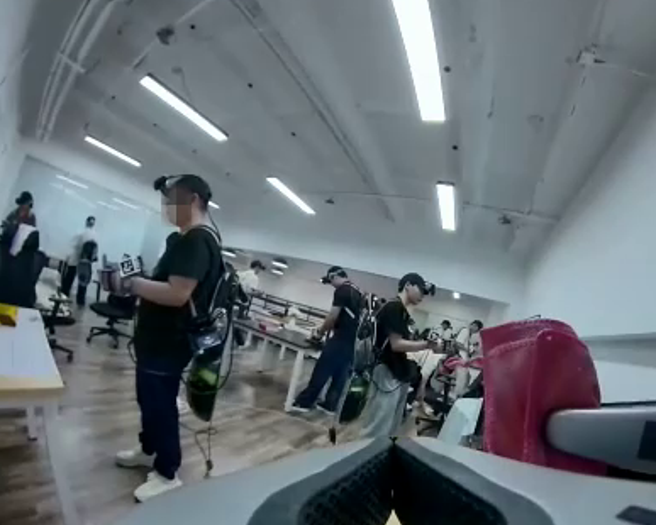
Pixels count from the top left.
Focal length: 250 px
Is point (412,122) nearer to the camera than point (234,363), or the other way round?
Point (412,122)

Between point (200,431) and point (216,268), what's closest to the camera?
Point (216,268)

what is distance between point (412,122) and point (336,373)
2.92 metres

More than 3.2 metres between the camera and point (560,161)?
Nope

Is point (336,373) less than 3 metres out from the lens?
Yep

